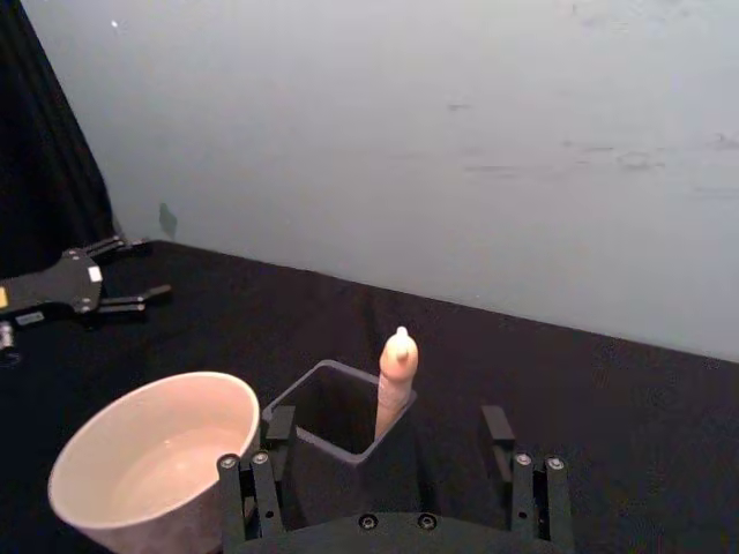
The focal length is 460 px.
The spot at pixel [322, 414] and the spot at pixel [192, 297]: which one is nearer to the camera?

The spot at pixel [322, 414]

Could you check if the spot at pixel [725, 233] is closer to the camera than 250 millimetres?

No

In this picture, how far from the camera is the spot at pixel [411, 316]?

Approximately 514 millimetres

